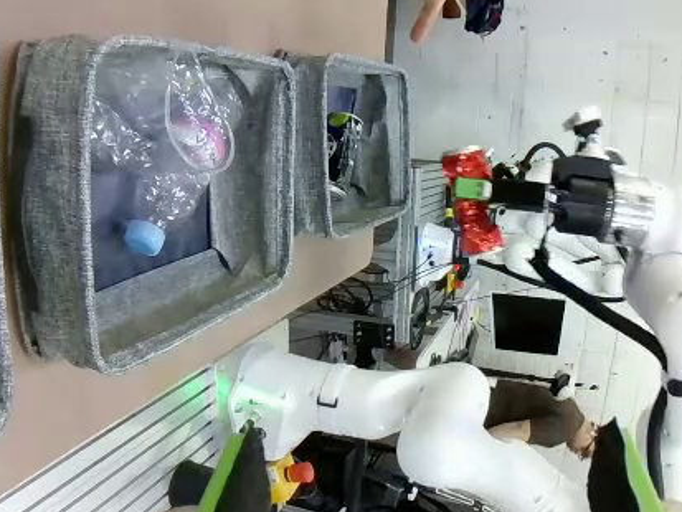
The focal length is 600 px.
[request] Point (x=65, y=246) and point (x=423, y=233): which one is nearer to the camera?
[reply] Point (x=65, y=246), it seems.
[request] point (x=441, y=265) or point (x=304, y=471) nearer to camera
[reply] Point (x=304, y=471) sits closer.
[request] Is it point (x=443, y=352) or point (x=626, y=142) that's farther from the camera?
[reply] Point (x=626, y=142) is the farther one.
